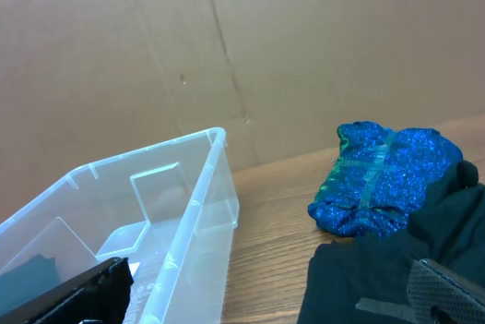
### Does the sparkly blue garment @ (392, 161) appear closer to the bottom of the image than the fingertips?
no

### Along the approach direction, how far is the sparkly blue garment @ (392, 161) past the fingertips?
30.2 cm

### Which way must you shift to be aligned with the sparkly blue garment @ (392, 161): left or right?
right

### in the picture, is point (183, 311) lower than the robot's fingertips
yes

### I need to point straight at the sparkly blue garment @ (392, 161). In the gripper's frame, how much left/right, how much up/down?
right by 16.6 cm; down by 9.3 cm

